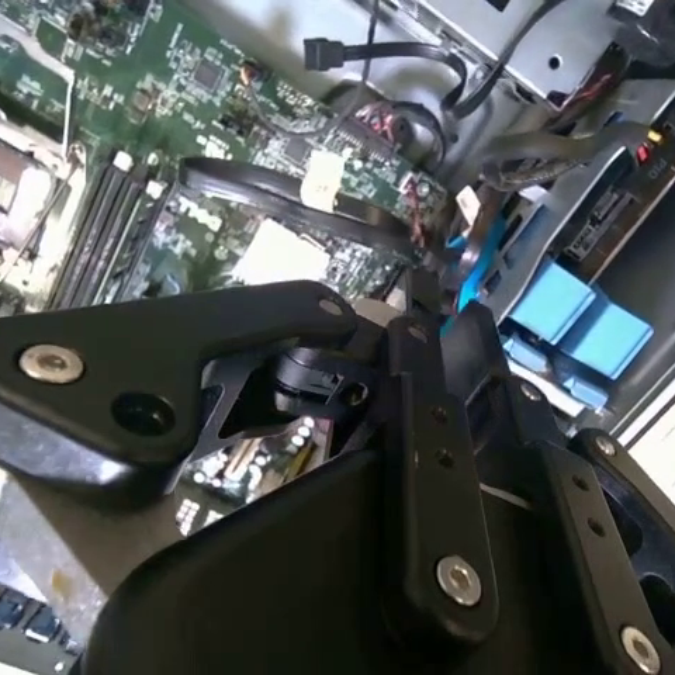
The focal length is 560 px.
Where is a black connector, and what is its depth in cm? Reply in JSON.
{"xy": [325, 55], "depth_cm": 26.5}
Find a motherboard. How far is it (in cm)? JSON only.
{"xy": [134, 78], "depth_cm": 29.4}
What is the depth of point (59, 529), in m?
0.061
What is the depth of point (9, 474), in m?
0.063
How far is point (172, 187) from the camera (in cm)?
31.8
